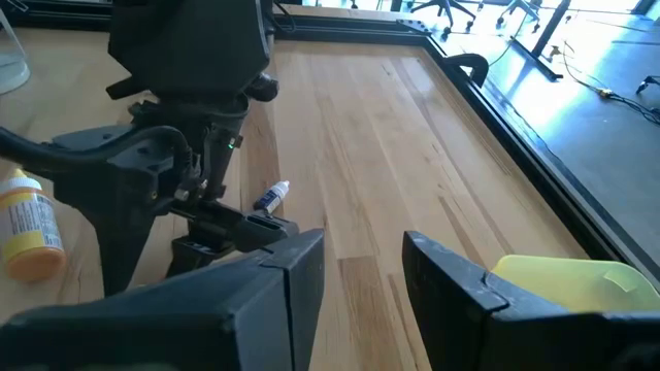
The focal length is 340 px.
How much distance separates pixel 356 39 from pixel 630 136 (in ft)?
8.135

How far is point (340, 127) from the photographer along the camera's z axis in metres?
0.462

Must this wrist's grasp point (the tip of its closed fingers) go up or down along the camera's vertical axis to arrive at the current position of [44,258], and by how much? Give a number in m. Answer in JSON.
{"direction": "down", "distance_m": 0.038}

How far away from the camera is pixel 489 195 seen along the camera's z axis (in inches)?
16.03

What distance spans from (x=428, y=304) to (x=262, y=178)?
315 millimetres

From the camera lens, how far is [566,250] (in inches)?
14.22

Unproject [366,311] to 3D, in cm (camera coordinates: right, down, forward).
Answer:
(2.5, 10.8, 28.6)

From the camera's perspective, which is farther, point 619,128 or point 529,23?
point 529,23

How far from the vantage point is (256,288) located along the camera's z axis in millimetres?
55

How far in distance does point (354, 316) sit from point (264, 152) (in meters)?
0.222

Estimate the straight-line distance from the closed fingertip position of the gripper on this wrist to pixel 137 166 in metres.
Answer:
0.118

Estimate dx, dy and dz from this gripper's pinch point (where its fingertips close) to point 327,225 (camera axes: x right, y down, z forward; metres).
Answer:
(-0.020, 0.023, 0.235)

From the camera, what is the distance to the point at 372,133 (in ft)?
1.518

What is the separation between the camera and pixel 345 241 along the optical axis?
0.333 meters

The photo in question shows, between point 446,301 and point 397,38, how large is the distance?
26.87 inches

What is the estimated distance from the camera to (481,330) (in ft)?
0.197

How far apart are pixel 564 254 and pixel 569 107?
2563 millimetres

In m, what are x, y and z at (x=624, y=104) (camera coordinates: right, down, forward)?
(2.185, -0.613, 2.518)

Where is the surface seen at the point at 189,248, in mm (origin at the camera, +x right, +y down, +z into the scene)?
(-95, 41, 214)

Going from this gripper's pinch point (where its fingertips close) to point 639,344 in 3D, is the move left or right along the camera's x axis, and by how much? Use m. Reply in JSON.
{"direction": "right", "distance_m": 0.022}

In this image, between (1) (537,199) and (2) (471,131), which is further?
(2) (471,131)

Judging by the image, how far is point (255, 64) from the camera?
0.161 m

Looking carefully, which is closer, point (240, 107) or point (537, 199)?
point (240, 107)

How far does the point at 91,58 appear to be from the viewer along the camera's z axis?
0.498 m

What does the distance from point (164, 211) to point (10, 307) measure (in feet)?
0.615

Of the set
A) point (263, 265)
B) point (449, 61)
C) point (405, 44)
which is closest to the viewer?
point (263, 265)

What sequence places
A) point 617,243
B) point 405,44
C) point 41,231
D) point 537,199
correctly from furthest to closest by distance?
point 405,44
point 537,199
point 617,243
point 41,231
